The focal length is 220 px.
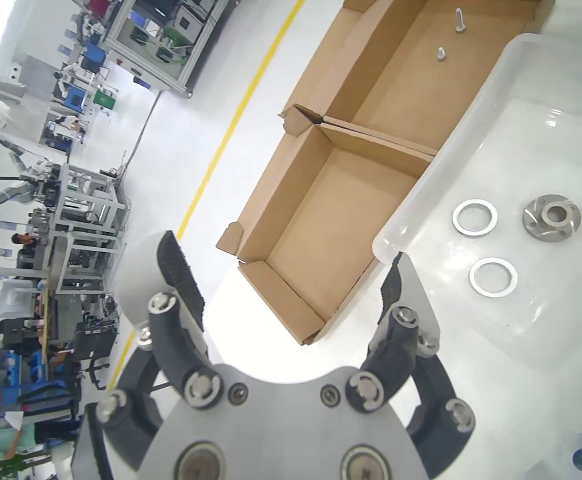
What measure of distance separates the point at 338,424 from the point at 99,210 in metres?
4.262

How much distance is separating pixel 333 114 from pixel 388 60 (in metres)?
0.149

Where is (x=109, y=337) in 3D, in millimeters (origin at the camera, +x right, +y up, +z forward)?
(-2404, -1300, 2868)

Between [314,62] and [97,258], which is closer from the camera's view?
[314,62]

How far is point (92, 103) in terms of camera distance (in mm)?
4761

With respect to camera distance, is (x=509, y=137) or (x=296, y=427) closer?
(x=296, y=427)

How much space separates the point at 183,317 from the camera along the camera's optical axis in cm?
8.1

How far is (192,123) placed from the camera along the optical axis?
237.4 centimetres

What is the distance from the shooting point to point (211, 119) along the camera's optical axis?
214.0cm

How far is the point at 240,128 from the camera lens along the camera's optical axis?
1833mm

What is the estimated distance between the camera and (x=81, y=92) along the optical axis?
4579 mm

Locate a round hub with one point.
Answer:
(547, 217)

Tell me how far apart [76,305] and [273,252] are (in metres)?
4.262

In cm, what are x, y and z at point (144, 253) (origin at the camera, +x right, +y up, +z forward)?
(-5.9, -0.4, 9.0)

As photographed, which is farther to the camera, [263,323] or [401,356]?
[263,323]

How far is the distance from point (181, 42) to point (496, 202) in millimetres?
3338

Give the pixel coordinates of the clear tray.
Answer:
[409, 214]

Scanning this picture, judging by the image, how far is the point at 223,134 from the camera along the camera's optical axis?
1.978m

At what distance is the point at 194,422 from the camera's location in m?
0.054
